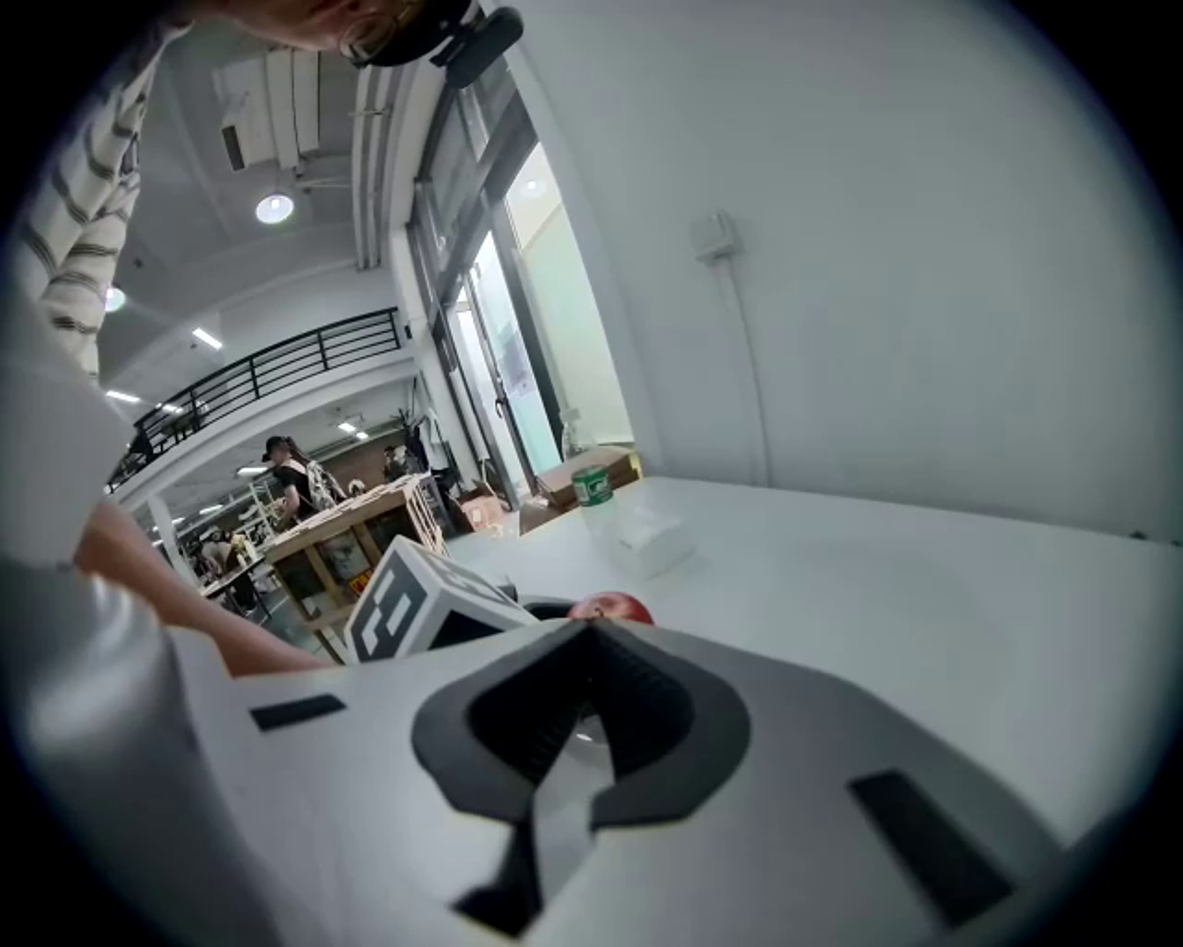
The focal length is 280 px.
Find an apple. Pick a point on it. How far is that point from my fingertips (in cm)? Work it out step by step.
Where the fingertips would meet: pixel (576, 608), depth ≈ 10.7 cm
Apple: pixel (612, 609), depth ≈ 20.6 cm
Forward = object depth − fingertip depth = 20.6 − 10.7 = 9.9 cm
Right of the fingertips ≈ 2.2 cm
Down from the fingertips ≈ 5.1 cm
Straight-line distance = √(forward² + right² + down²) = √(9.9² + 2.2² + 5.1²) = 11.4 cm
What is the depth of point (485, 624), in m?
0.101
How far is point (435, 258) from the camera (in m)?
2.445
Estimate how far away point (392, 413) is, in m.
4.277
